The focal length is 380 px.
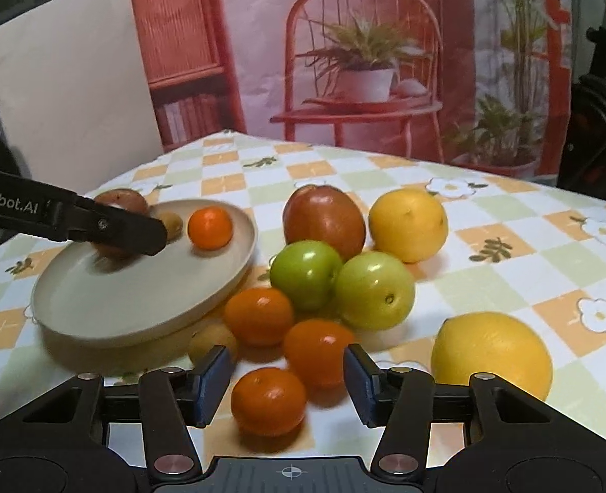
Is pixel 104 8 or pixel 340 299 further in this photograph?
pixel 104 8

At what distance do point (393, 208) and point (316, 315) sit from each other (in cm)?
9.3

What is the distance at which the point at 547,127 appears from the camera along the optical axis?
39.50 inches

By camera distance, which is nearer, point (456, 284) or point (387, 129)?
point (456, 284)

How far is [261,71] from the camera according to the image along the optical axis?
839 millimetres

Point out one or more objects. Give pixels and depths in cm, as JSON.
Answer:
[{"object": "mandarin", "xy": [269, 400], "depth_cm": 15.8}, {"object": "desk", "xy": [560, 233], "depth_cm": 30.3}]

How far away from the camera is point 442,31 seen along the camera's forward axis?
0.84m

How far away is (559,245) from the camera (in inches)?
11.32

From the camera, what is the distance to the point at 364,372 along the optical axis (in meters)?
0.11

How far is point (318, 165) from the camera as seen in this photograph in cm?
49.1

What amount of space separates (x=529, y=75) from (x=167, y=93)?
1.02 meters

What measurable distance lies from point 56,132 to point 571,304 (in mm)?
1412

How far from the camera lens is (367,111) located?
92.9 cm

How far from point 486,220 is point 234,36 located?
0.72m

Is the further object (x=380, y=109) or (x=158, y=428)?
(x=380, y=109)

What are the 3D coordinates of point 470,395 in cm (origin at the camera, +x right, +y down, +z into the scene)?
(4.3, 3.7, 8.5)

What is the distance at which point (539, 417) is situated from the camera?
0.213 ft

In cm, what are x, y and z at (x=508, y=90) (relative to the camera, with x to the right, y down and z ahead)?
(60.6, -46.1, 93.9)
